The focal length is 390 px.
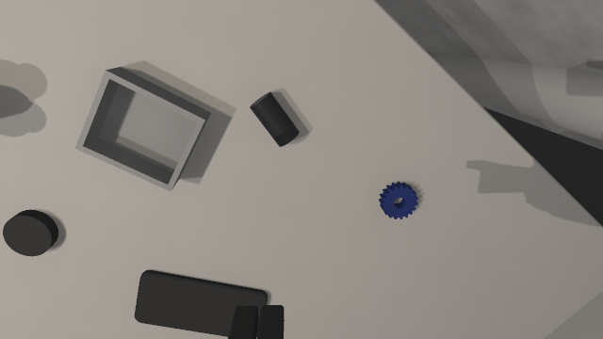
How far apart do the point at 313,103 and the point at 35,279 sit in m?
0.38

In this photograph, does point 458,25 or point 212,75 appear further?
point 458,25

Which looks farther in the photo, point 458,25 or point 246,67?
point 458,25

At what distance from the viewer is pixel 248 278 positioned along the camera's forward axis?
0.47 meters

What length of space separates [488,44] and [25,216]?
26.98 inches

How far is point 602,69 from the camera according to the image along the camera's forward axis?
44.7 centimetres

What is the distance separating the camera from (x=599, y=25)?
1.262 feet

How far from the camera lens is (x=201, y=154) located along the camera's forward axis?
1.368ft

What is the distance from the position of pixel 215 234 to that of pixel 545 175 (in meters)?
0.38

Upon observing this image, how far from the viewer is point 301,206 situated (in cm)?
44.4

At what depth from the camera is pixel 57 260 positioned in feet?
1.47

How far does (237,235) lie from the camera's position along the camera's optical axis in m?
0.45

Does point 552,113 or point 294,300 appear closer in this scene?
point 294,300

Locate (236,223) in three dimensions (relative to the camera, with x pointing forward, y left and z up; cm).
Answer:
(44.6, 7.4, -6.1)

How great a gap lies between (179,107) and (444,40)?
2.076 feet

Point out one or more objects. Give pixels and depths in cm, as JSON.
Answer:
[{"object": "tray", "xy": [141, 128], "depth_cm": 40.1}, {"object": "battery", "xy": [274, 120], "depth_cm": 38.3}, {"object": "gear", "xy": [400, 206], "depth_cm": 44.0}, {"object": "phone", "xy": [192, 302], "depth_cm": 46.7}, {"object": "cap", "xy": [30, 233], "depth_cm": 41.9}]

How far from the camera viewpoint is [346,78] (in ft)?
1.31

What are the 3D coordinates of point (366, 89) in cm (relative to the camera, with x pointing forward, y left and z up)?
(40.5, -6.7, 8.2)
